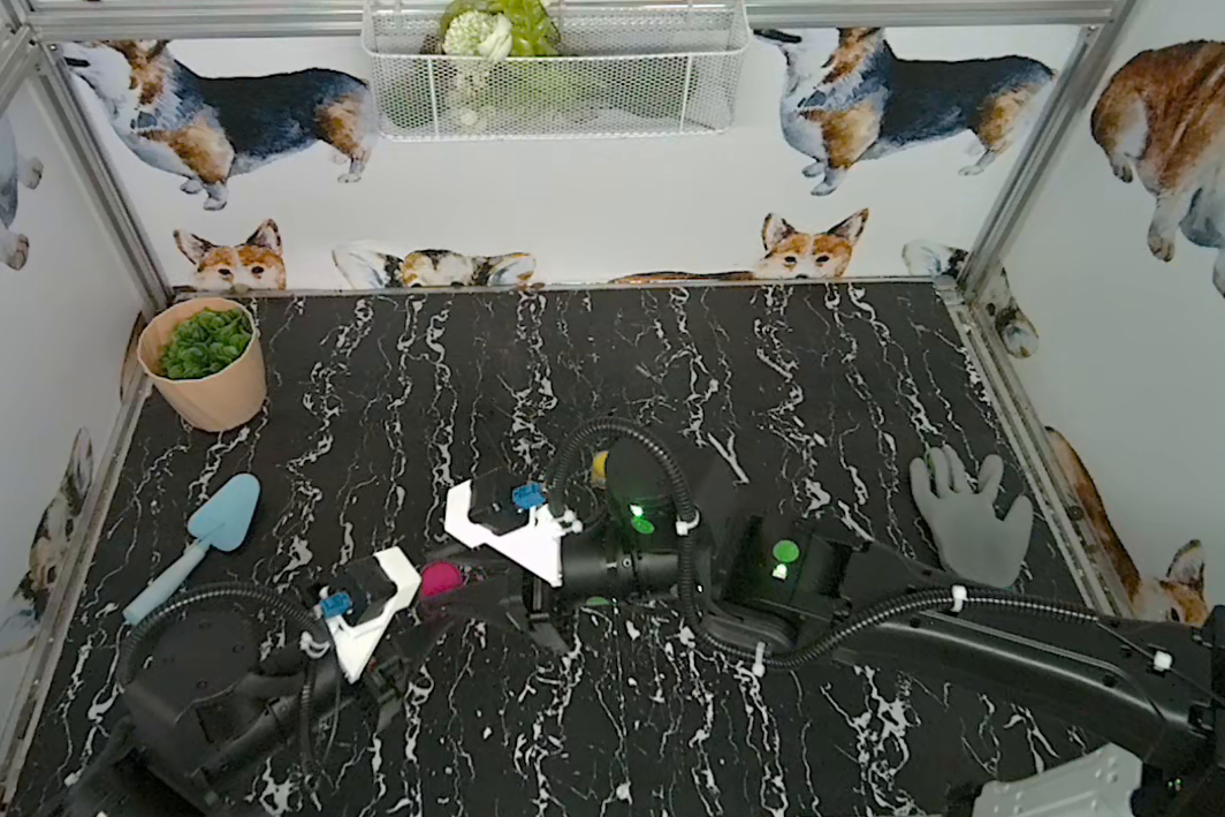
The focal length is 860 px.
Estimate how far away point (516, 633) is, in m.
0.589
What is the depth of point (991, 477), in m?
1.011
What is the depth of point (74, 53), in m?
0.987
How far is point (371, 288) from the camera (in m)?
1.267
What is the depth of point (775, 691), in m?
0.873
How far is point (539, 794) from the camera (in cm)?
81.5
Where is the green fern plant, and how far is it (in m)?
(506, 14), 0.839 m
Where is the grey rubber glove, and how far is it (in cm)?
(968, 527), 97.9 cm
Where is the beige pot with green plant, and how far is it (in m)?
(202, 358), 1.012 m
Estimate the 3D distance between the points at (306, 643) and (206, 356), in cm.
55.8
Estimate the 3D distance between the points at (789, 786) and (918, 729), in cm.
14.8
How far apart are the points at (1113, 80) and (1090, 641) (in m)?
0.810
